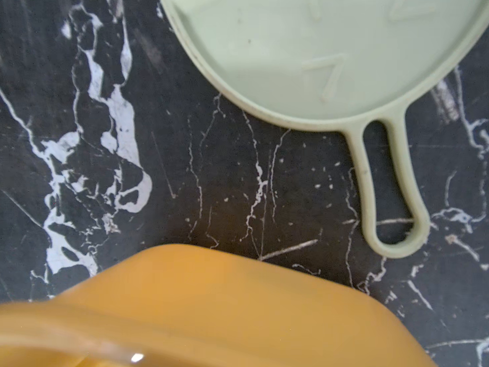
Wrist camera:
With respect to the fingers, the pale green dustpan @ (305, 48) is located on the right.
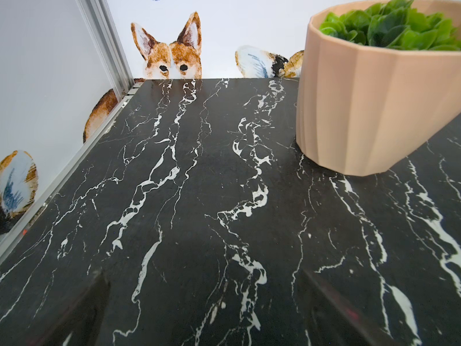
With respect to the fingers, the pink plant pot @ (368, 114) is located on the right.
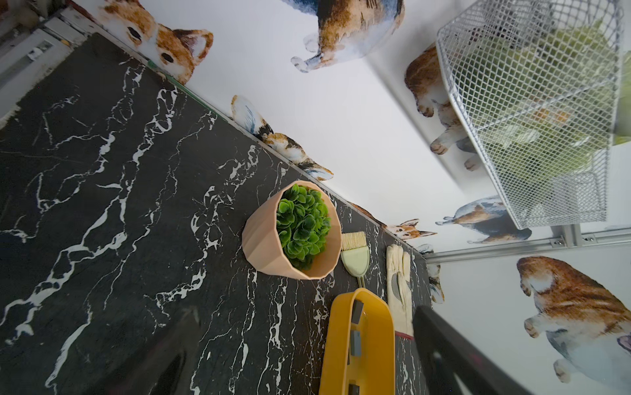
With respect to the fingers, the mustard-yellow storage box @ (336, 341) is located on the right.
